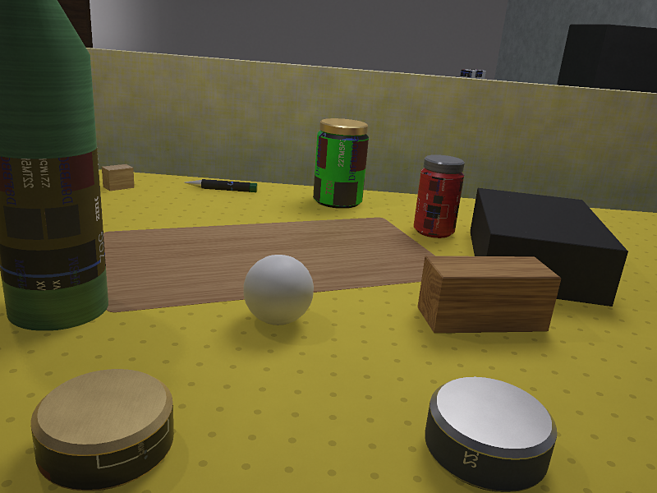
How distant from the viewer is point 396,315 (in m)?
0.582

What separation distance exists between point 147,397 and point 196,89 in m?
0.875

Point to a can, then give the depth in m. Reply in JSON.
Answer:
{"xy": [103, 429], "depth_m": 0.342}

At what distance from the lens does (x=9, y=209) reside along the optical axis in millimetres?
464

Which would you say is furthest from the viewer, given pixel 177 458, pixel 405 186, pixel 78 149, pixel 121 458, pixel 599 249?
pixel 405 186

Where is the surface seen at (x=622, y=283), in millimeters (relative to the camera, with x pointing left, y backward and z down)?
(-366, -707, 45)

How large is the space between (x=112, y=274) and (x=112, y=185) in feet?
1.061

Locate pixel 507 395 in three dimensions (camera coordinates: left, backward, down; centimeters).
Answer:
(-12.8, -40.6, 10.6)

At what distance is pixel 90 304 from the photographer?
1.706 feet

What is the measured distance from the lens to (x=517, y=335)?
561mm

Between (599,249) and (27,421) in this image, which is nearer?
(27,421)

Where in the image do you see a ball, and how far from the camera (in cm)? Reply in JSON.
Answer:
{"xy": [278, 289], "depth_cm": 50.8}

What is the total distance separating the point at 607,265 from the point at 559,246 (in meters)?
0.056

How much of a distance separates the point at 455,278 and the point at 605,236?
24.0 centimetres

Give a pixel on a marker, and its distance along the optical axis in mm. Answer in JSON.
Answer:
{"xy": [225, 185], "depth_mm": 942}

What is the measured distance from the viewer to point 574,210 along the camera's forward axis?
0.746 m

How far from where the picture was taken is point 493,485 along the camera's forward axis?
360 mm

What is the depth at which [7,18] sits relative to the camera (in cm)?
42.2

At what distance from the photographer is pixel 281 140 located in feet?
3.826

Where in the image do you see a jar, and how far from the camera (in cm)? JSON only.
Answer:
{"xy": [438, 195], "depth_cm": 78.2}

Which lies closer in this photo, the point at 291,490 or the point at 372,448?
the point at 291,490
